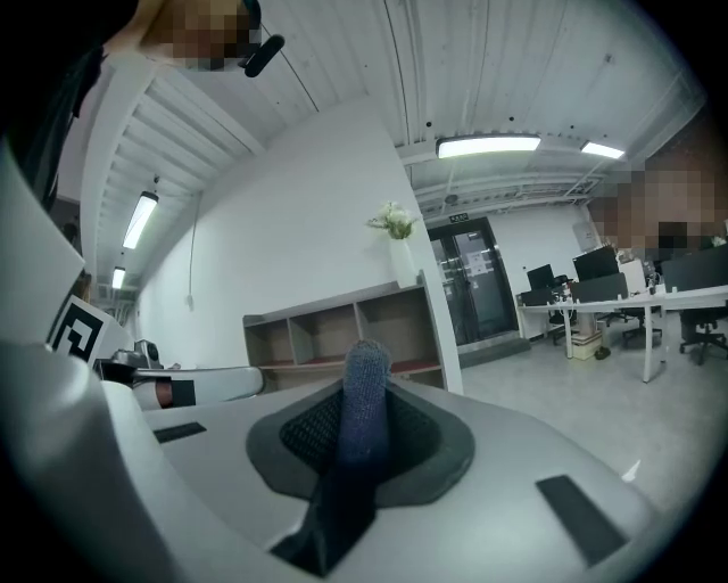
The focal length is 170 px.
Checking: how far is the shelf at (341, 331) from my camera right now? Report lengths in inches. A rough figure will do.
29 inches

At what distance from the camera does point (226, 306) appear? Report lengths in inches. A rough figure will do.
39 inches

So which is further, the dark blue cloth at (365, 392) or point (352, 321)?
point (352, 321)

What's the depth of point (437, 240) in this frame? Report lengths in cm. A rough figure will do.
313 centimetres

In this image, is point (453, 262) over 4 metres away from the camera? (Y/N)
N

